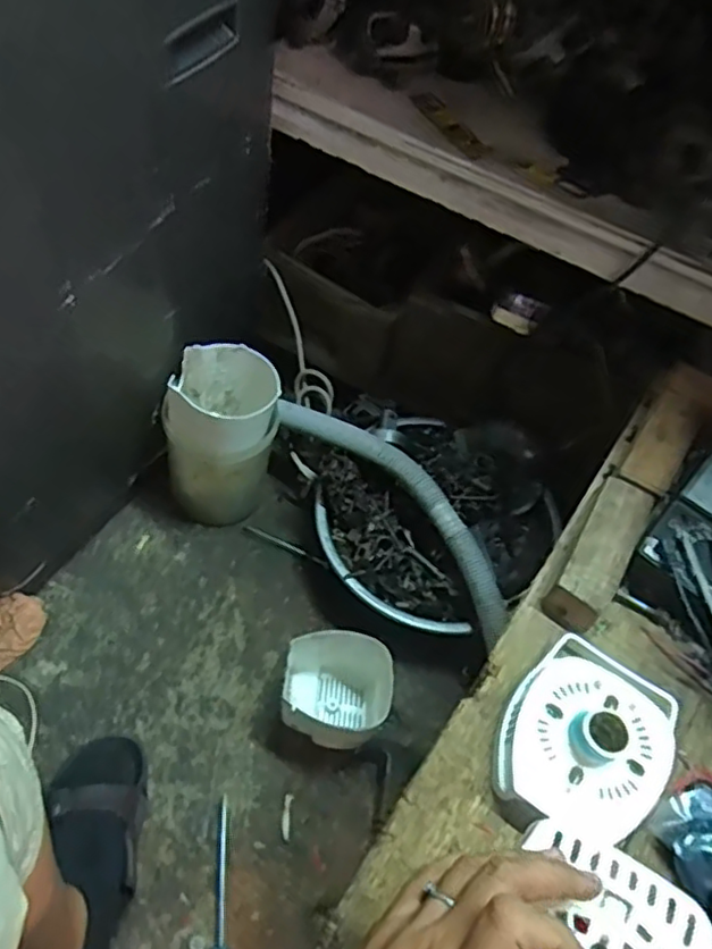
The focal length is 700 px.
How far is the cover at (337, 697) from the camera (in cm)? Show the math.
Edges: (338, 629), (339, 750)
Real span ~ 13.7 cm
Apparent span = sqrt((339 - 338)**2 + (750 - 629)**2) = 121 px
Distance from the camera = focal length * real span / apparent span = 700 * 13.7 / 121 = 79.3 cm
